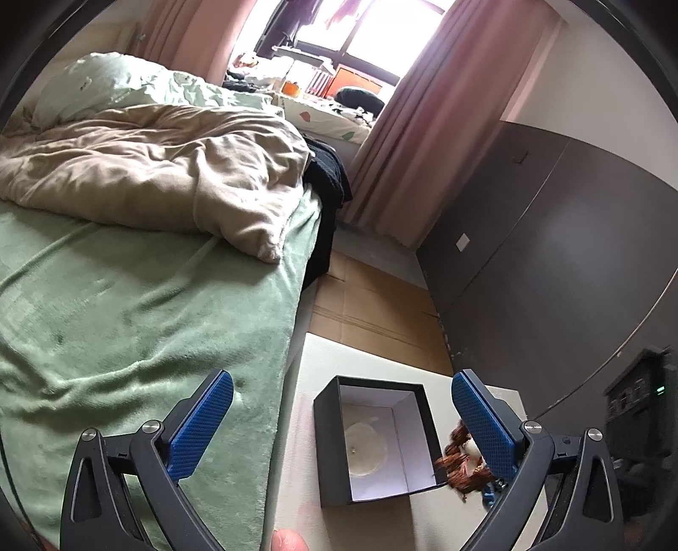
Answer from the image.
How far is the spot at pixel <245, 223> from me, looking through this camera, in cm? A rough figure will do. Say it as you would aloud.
thirty-five centimetres
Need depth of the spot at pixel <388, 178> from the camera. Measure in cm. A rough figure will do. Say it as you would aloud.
one hundred forty-four centimetres
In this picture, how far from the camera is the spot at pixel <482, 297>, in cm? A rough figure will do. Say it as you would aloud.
one hundred six centimetres
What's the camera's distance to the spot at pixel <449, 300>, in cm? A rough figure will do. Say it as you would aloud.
one hundred thirty centimetres
